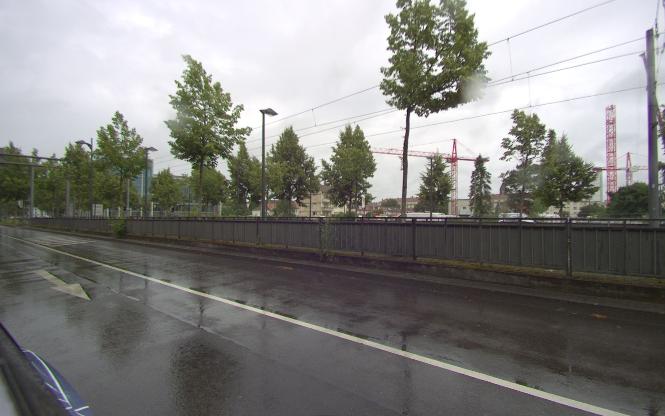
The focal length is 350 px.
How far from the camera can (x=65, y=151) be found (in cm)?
2805

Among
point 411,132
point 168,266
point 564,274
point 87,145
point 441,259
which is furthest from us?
point 87,145

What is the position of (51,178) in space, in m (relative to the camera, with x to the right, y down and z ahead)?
(-27.02, -2.67, 33.88)

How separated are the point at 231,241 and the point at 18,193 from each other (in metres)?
53.8

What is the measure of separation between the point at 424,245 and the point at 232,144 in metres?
10.6

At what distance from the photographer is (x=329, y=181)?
3748cm

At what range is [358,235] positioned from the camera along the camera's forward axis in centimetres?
865

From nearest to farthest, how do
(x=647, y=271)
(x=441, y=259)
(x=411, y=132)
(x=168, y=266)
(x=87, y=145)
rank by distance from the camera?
(x=647, y=271) → (x=441, y=259) → (x=411, y=132) → (x=168, y=266) → (x=87, y=145)

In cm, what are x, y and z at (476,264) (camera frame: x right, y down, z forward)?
(295, 111, 682)

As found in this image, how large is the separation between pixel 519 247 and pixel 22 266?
502 inches

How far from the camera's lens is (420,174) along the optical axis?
32.9 meters

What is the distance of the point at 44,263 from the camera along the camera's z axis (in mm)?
10447

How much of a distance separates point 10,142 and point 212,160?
168 ft

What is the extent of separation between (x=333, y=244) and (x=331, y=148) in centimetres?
2900

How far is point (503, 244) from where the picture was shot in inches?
253

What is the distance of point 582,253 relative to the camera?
18.5 ft

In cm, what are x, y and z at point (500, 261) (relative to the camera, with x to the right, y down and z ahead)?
(321, 99, 641)

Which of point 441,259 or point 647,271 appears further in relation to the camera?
point 441,259

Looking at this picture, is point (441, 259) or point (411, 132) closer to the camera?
point (441, 259)

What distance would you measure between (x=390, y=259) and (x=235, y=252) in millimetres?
6053

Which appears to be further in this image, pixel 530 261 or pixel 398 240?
pixel 398 240

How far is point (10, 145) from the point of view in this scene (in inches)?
1867

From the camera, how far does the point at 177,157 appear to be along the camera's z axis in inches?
567
